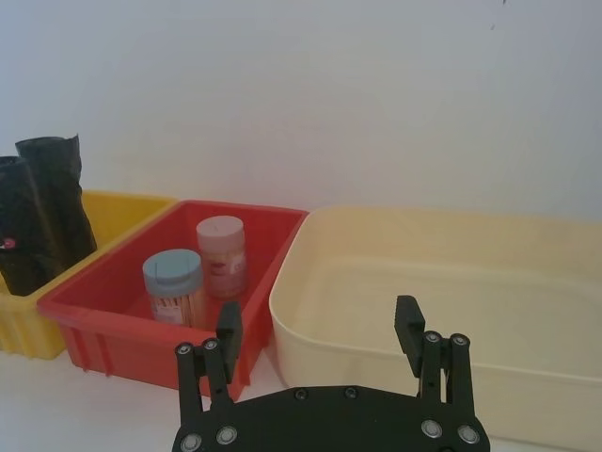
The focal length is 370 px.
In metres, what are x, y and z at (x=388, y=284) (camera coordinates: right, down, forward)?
(0.095, 0.066, 0.414)

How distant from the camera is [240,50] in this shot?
44.4 cm

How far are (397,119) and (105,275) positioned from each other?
0.367m

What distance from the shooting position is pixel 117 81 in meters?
0.495

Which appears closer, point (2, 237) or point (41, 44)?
point (2, 237)

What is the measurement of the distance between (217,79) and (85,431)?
0.392 m

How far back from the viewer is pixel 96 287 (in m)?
0.347

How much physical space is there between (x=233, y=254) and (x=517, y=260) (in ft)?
1.051

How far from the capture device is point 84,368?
31.3 cm

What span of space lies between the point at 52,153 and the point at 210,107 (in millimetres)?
196

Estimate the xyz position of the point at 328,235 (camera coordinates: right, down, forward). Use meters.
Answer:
(0.031, 0.012, 0.444)

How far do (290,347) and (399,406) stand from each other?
154mm

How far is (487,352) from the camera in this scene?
32.8 centimetres

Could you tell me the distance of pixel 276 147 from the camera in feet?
1.599

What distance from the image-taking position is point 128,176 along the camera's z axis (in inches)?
21.33

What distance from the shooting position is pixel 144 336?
263 mm

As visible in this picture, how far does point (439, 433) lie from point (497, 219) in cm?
35.6

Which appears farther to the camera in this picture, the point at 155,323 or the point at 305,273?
the point at 305,273

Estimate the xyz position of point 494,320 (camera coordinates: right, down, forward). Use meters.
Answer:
(0.189, 0.093, 0.362)

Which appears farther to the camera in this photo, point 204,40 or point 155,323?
point 204,40

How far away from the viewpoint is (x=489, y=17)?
383mm
